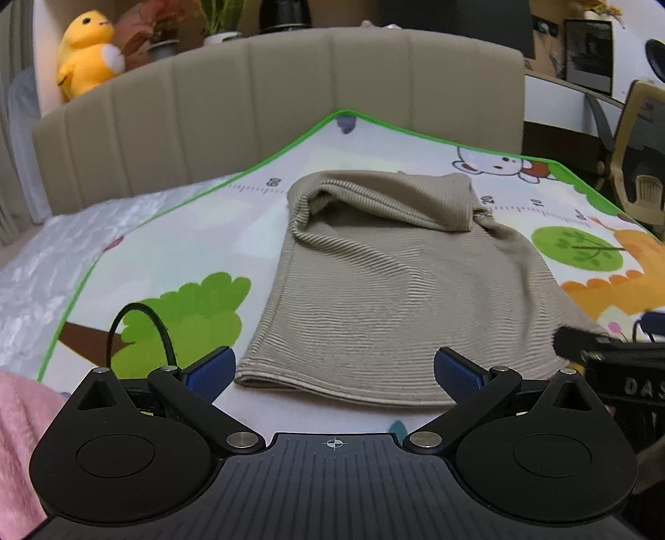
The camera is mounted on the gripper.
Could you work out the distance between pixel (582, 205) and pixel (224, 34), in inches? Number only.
42.6
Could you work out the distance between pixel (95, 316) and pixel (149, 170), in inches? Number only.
20.8
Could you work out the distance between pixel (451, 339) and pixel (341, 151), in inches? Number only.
20.4
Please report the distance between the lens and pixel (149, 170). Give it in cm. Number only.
67.1
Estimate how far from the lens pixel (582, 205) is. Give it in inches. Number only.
18.9
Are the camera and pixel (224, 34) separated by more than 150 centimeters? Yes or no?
no
